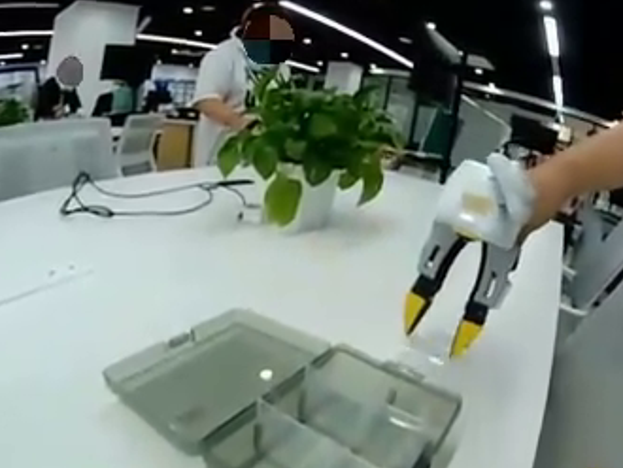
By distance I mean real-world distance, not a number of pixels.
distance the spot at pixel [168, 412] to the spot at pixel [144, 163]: 303 centimeters
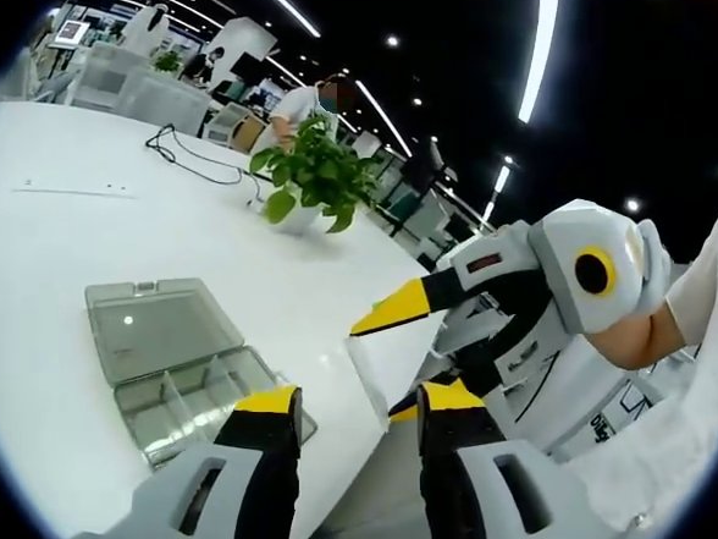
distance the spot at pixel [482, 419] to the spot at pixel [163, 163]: 77 centimeters
